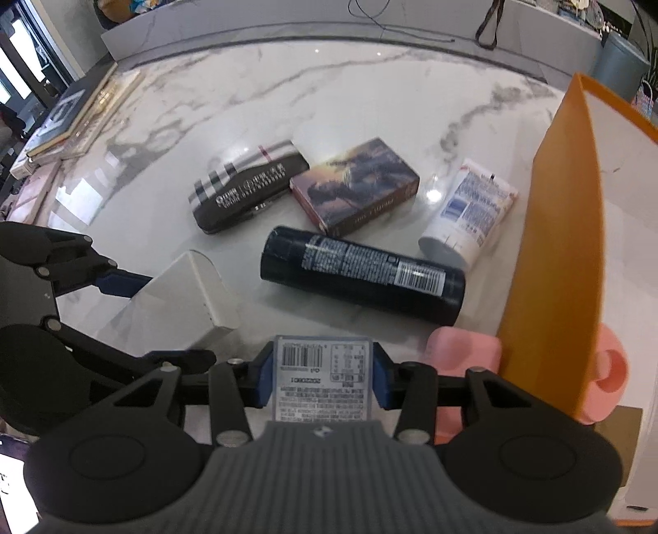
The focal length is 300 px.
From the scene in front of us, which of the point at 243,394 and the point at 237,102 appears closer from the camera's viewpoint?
the point at 243,394

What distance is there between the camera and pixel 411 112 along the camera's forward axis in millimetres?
285

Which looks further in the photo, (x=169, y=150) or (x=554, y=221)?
(x=169, y=150)

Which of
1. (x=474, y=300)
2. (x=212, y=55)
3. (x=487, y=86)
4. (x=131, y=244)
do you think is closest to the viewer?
(x=474, y=300)

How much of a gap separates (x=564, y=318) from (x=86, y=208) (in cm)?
46.1

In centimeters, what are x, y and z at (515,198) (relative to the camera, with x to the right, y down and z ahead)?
(16.9, -7.0, 22.9)

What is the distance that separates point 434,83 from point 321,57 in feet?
0.521

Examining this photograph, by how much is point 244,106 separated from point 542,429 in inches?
15.22

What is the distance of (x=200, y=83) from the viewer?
1.193 feet

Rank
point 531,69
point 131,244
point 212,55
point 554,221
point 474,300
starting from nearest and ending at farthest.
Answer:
1. point 554,221
2. point 474,300
3. point 131,244
4. point 212,55
5. point 531,69

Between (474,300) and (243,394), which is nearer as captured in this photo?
(243,394)

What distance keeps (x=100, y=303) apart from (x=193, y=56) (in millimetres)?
457

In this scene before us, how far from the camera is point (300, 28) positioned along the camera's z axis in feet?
3.911

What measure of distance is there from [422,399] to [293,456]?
41mm

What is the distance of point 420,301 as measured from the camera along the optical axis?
182mm

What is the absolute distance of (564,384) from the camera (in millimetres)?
81

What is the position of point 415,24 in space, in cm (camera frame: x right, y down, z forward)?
(44.4, -122.4, 106.6)

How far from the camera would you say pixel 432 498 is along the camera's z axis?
3.8cm

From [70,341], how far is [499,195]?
30.0 cm

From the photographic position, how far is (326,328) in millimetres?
212

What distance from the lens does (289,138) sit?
0.286m

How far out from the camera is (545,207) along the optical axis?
177 mm

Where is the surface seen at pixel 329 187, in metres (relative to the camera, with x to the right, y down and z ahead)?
(0.004, -0.068, 0.227)
